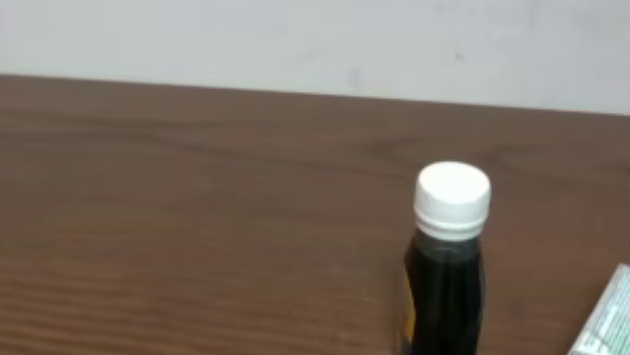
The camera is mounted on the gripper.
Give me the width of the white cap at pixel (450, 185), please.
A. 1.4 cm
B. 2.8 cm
B
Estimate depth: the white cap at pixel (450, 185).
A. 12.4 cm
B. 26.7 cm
B
